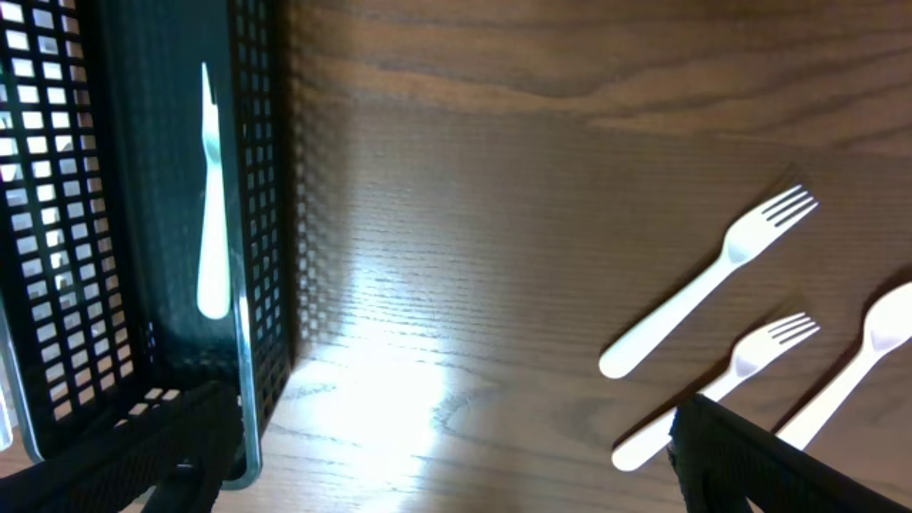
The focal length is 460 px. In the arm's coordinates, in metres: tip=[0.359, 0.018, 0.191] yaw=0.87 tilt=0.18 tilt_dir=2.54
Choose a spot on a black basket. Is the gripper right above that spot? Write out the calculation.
Black basket: pixel (116, 344)
Spot straight below the gripper: (458, 229)
Gap right in the image ≈ -0.219 m
Gap up in the image ≈ -0.072 m
Image right, in the arm's axes = (cos(yaw), sin(yaw)) = (cos(0.87), sin(0.87)) = (0.645, 0.764)
Image up, in the arm's axes = (-sin(yaw), cos(yaw)) = (-0.764, 0.645)
Move = gap right × image right + gap up × image up = -0.219 × (0.645, 0.764) + (-0.072) × (-0.764, 0.645) = (-0.086, -0.214) m
New position = tip + move = (0.359, 0.018) + (-0.086, -0.214) = (0.273, -0.196) m
Length of the move = √((-0.086)² + (-0.214)²) = 0.231 m
Lined up (within 0.02 m)? 0.231 ≥ 0.02, so no
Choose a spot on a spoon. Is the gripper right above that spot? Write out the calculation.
Spoon: pixel (888, 321)
Spot straight below the gripper: (458, 229)
Gap right in the image ≈ 0.272 m
Gap up in the image ≈ -0.054 m
Image right, in the arm's axes = (cos(yaw), sin(yaw)) = (cos(0.87), sin(0.87)) = (0.645, 0.764)
Image up, in the arm's axes = (-sin(yaw), cos(yaw)) = (-0.764, 0.645)
Move = gap right × image right + gap up × image up = 0.272 × (0.645, 0.764) + (-0.054) × (-0.764, 0.645) = (0.217, 0.173) m
New position = tip + move = (0.359, 0.018) + (0.217, 0.173) = (0.576, 0.191) m
Length of the move = √(0.217² + 0.173²) = 0.278 m
Lined up (within 0.02 m)? 0.278 ≥ 0.02, so no
